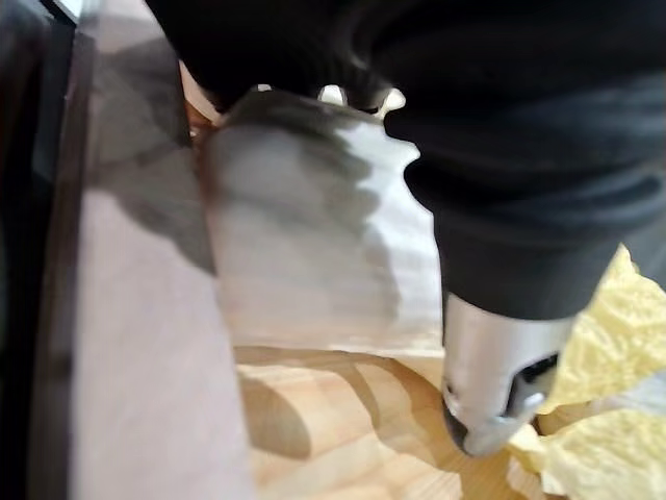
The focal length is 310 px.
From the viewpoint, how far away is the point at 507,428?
9.5 centimetres

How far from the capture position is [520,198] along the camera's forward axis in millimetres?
67

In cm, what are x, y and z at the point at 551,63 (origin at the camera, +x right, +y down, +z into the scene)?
(3.5, -3.2, 5.2)

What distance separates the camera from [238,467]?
0.217 ft

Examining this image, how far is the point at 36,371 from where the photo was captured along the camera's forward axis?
0.08 m

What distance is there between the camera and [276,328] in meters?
0.12

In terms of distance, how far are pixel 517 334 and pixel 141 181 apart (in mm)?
105

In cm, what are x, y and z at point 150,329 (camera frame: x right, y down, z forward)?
(-4.2, 1.6, 6.9)

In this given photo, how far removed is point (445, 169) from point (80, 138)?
4.00 inches

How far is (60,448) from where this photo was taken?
0.06m

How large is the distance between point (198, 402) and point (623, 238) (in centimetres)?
9.5

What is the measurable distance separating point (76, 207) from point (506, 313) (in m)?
0.11

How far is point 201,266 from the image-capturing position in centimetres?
8.5

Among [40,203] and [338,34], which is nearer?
[338,34]

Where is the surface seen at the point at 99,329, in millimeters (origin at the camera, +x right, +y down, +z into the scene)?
(-52, 15, 67)

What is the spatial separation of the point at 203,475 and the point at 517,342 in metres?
0.07

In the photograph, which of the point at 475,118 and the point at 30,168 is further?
the point at 30,168

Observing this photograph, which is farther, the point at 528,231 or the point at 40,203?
the point at 40,203

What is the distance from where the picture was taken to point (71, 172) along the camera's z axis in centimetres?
9.0

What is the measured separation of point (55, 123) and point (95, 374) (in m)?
0.09

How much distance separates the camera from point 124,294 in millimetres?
72
